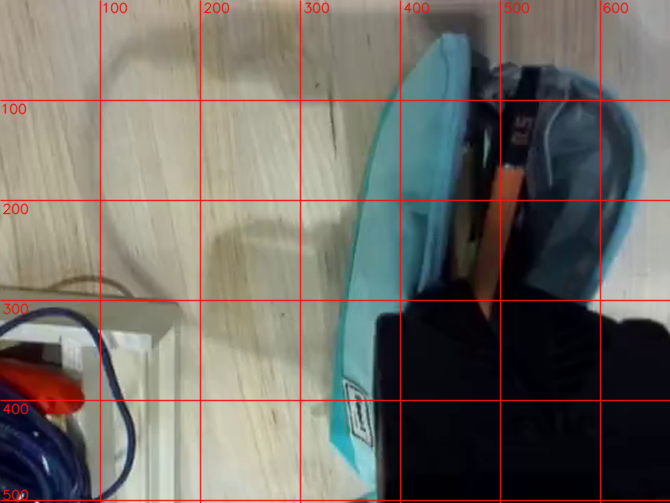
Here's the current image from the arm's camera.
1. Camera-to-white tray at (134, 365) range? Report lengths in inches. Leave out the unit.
10.4
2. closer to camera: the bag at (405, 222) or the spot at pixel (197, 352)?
bag at (405, 222)
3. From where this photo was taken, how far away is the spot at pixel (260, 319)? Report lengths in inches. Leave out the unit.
11.5
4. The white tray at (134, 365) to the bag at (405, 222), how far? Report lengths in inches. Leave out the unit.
6.3
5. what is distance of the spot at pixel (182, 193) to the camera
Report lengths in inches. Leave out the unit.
10.9
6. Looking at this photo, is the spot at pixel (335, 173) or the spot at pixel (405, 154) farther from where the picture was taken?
spot at pixel (335, 173)
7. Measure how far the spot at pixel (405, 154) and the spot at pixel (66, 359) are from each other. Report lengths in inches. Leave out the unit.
7.5
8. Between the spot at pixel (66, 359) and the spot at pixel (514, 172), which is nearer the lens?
spot at pixel (514, 172)
